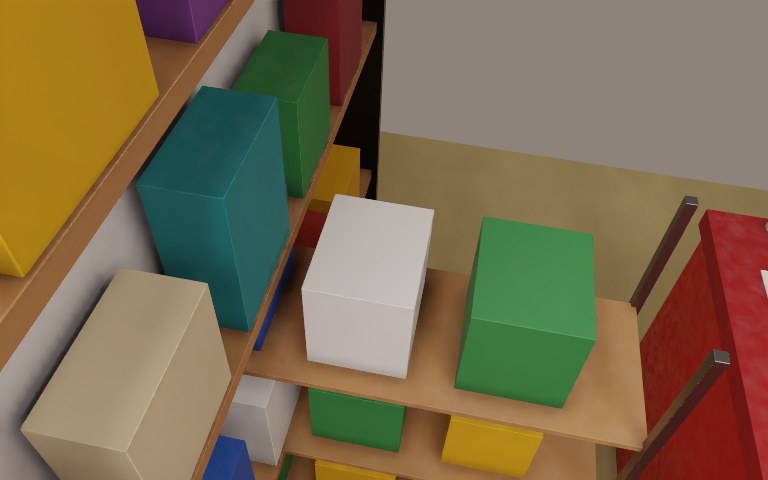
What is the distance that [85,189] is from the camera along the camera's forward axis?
0.564 meters

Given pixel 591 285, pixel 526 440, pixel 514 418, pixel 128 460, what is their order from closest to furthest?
pixel 128 460, pixel 591 285, pixel 514 418, pixel 526 440

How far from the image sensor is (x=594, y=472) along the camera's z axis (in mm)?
1583

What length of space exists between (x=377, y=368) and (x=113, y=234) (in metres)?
0.611

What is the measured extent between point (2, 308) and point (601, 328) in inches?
48.86

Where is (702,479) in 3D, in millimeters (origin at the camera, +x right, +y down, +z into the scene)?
(759, 571, 1546)

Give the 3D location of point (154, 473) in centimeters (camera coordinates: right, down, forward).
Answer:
(-29.1, 29.6, 82.3)

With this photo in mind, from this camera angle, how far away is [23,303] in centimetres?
49.8

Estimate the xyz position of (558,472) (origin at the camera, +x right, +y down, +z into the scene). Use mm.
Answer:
(425, 566, 1579)

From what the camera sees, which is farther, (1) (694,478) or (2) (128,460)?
(1) (694,478)

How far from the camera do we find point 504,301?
1.172m

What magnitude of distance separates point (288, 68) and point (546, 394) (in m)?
0.817

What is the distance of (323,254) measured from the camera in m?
1.237

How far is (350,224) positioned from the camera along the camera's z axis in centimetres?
129.4

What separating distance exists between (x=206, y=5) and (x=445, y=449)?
3.782 ft

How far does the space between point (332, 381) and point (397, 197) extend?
5.933 ft

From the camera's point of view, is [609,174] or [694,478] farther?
[609,174]

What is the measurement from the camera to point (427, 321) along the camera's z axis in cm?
143.9

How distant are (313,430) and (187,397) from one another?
75.1 centimetres

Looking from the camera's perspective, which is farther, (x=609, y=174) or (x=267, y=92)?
(x=609, y=174)

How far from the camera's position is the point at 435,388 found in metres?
1.327

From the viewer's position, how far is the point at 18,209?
1.579ft

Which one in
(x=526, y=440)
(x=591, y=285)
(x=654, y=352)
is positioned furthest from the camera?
(x=654, y=352)
